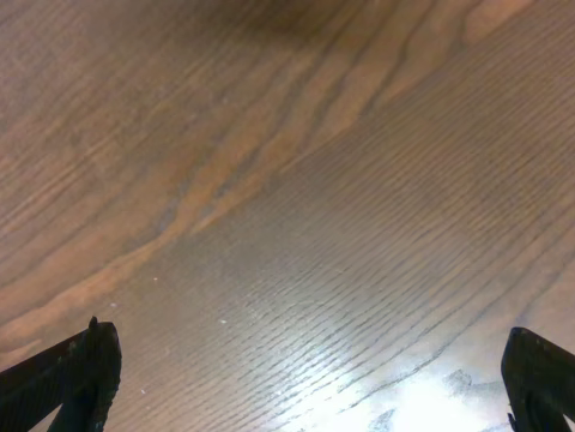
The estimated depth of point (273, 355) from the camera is 278 mm.
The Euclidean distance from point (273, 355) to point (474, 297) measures 146 mm.
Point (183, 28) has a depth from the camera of 260 mm.
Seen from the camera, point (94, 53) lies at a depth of 268 mm.
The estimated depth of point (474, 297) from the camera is 258 mm.
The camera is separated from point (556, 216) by 246 mm.
